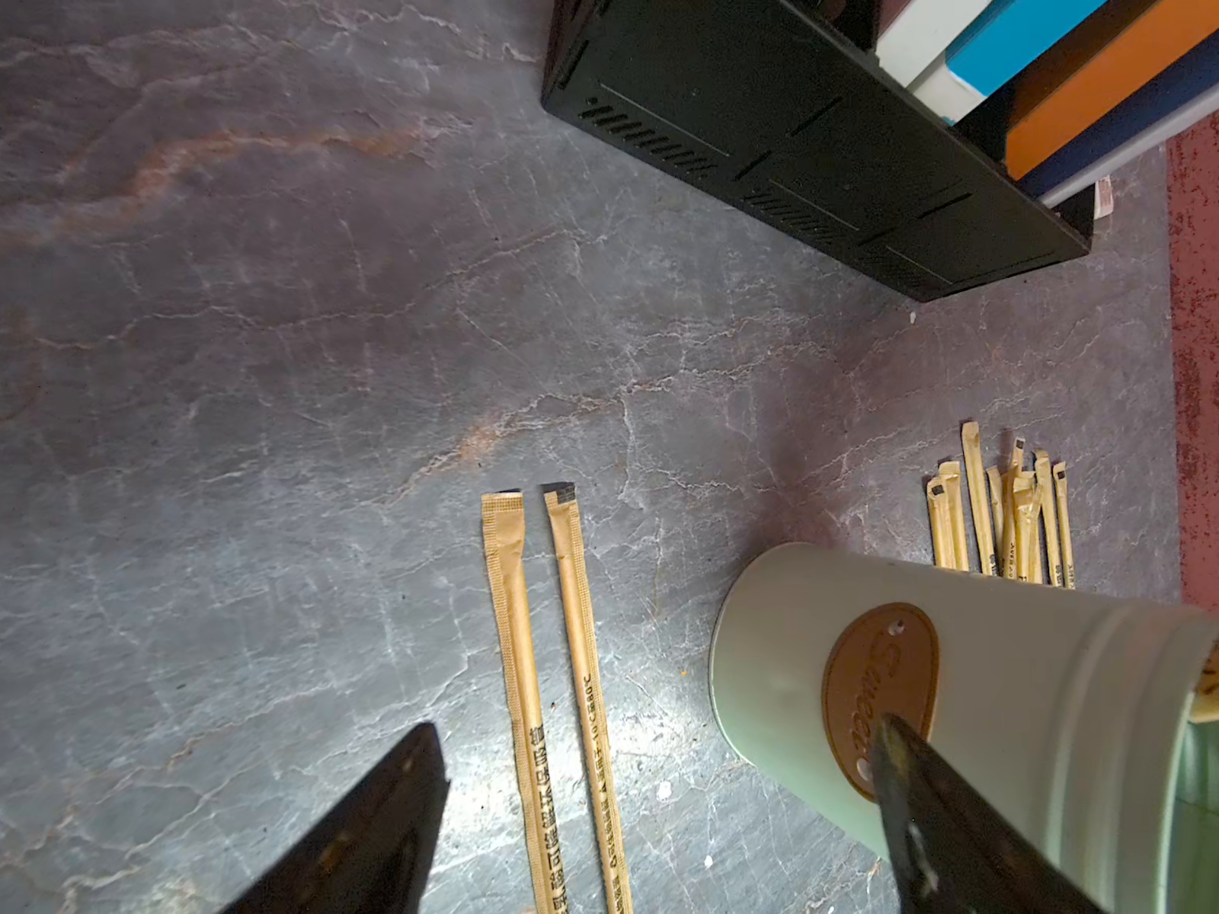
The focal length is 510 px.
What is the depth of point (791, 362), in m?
0.269
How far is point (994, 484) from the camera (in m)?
0.362
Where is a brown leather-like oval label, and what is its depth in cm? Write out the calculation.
Pixel: (884, 655)
Endpoints: (822, 695), (934, 707)
Size in pixels = sqrt((934 - 822)**2 + (707 - 695)**2) = 113 px
True size ~ 3.9 cm
Depth = focal length * true size / size in pixels = 510 * 3.9 / 113 = 17.6 cm
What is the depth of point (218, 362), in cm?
15.2
